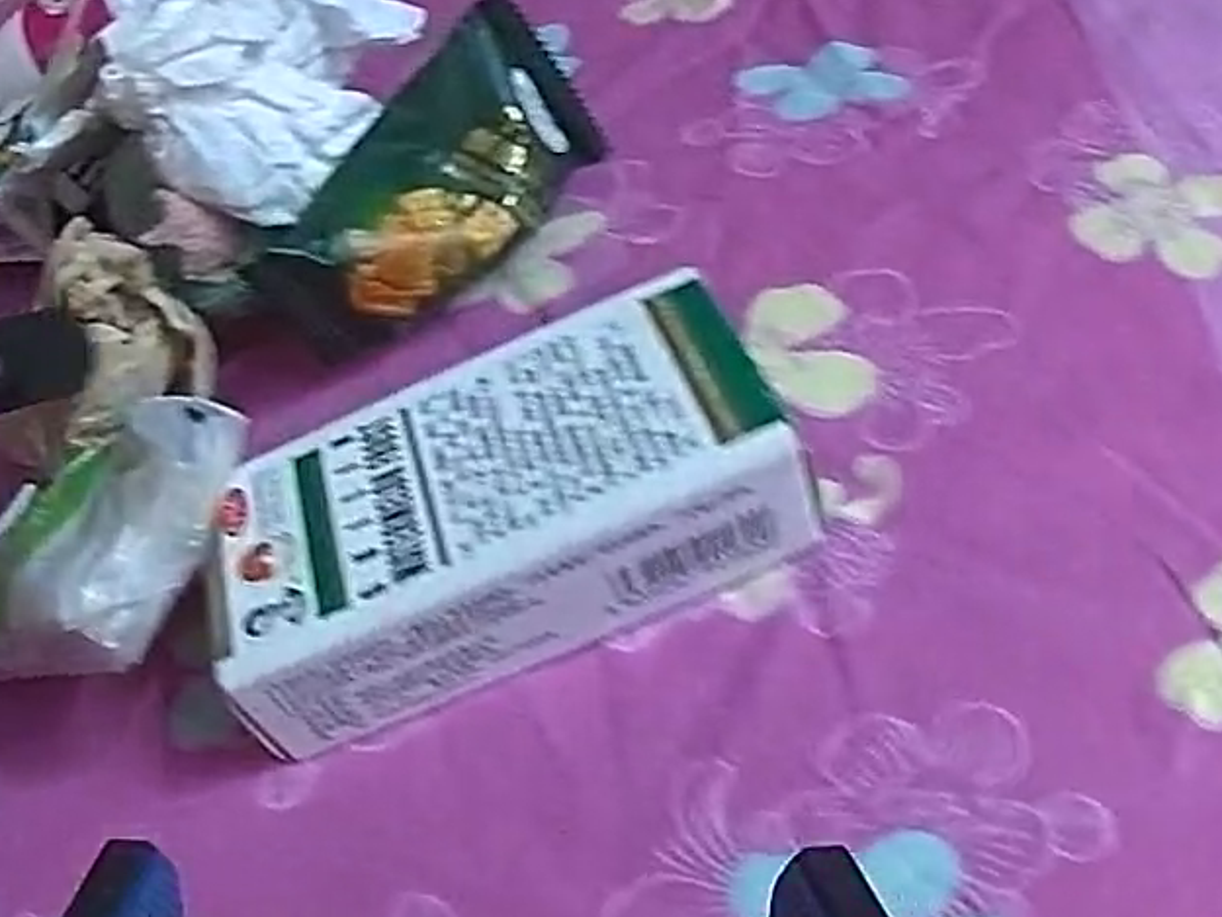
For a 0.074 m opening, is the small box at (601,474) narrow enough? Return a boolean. true
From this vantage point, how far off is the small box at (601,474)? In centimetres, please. 19.2 cm
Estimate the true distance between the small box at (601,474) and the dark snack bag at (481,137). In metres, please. 0.109 m
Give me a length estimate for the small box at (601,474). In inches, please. 4.0 in
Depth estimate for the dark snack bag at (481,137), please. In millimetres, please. 263 mm
